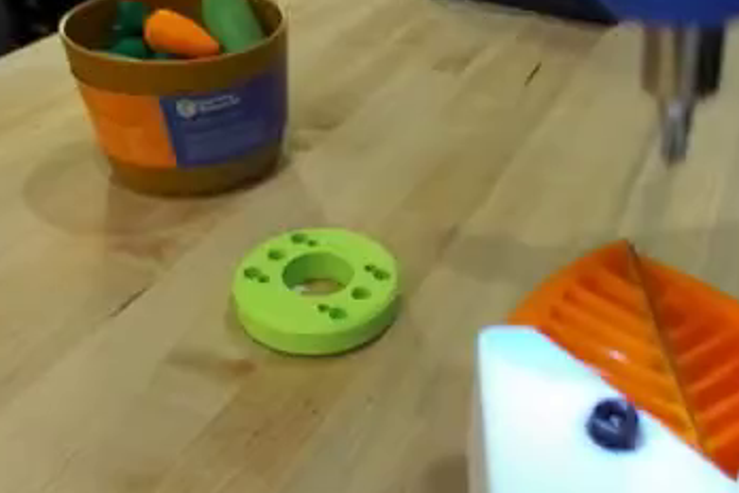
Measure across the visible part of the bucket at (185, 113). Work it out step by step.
Actual size ≈ 12.2 cm
Edges: (79, 90), (285, 90)
Size in pixels = 285 - 79 = 206 px
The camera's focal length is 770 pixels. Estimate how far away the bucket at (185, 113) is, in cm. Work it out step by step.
Depth = focal length × actual size / size in pixels = 770 × 12.2 / 206 = 45.6 cm
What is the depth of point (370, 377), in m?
0.386
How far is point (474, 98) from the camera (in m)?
0.645
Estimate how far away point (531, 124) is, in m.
0.613
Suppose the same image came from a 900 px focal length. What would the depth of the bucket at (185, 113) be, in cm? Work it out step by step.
Depth = focal length × actual size / size in pixels = 900 × 12.2 / 206 = 53.3 cm
